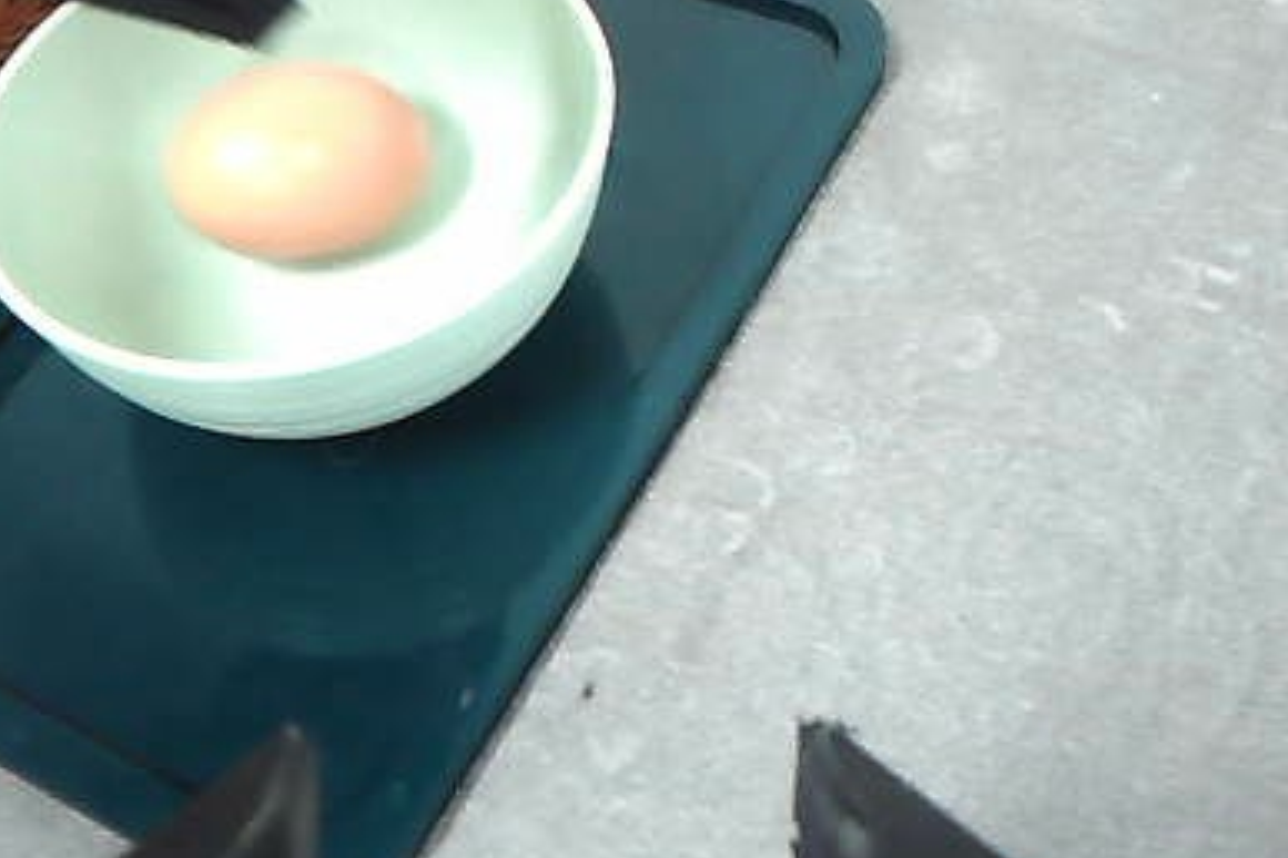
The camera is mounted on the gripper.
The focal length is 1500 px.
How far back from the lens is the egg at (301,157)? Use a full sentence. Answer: In this image, the depth of the egg at (301,157) is roughly 0.331 m.
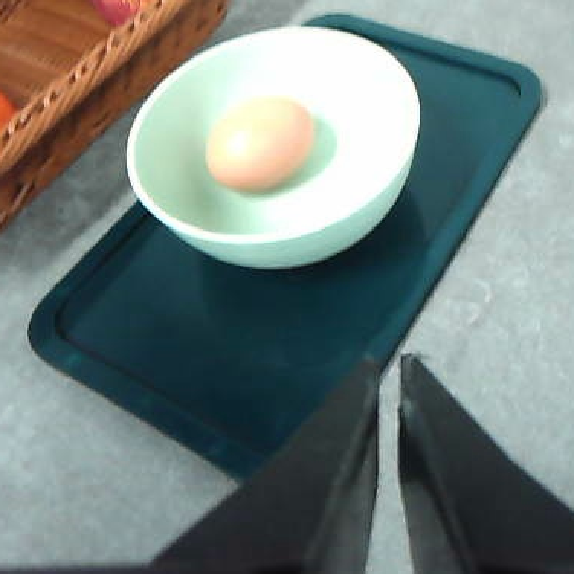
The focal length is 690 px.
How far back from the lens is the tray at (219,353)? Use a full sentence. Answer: In this image, the depth of the tray at (219,353) is roughly 0.312 m.
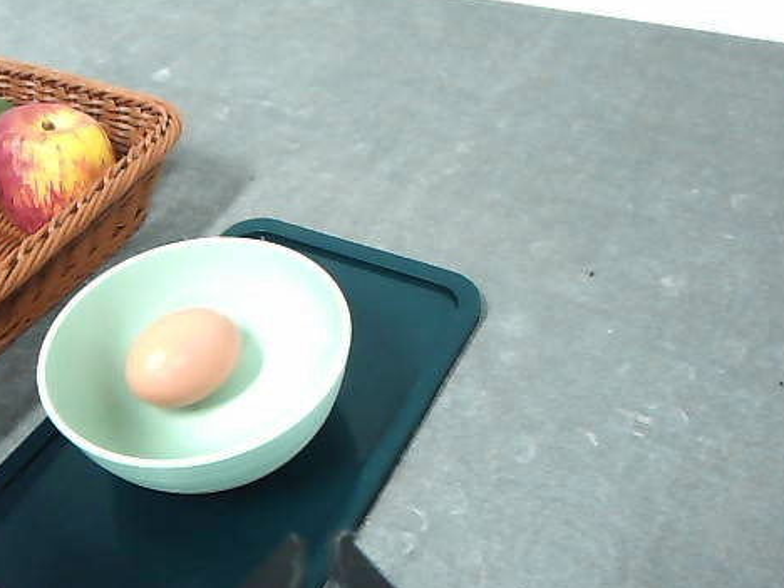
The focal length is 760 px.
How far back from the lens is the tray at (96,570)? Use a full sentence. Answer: In this image, the depth of the tray at (96,570) is roughly 0.321 m.
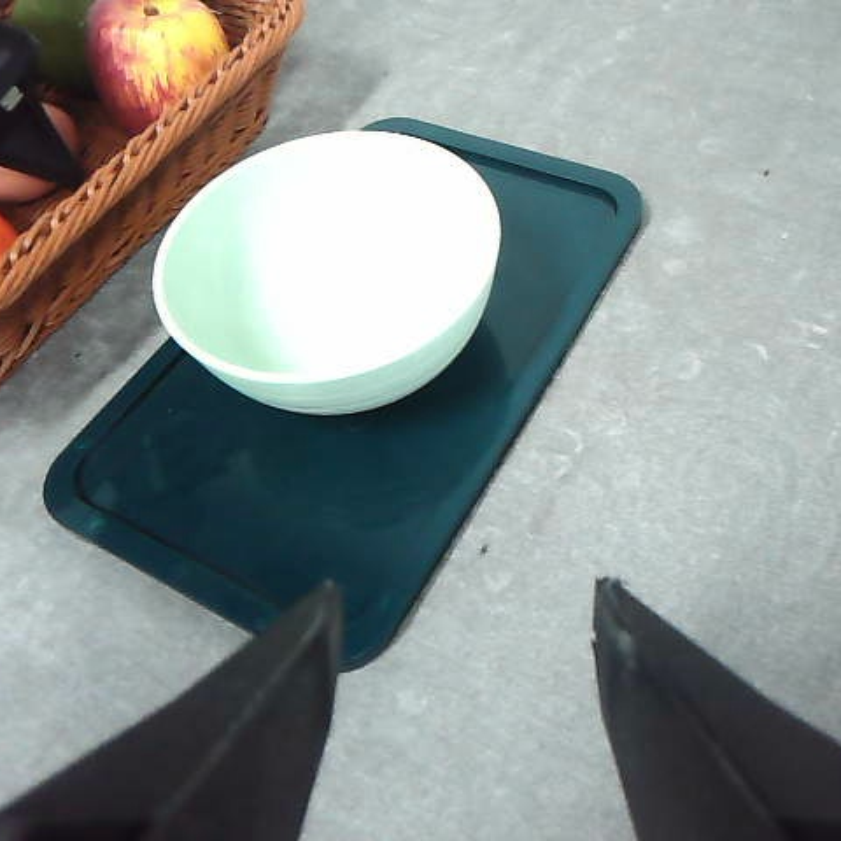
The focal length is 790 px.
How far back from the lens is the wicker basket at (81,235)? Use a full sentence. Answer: In this image, the depth of the wicker basket at (81,235) is roughly 0.353 m.
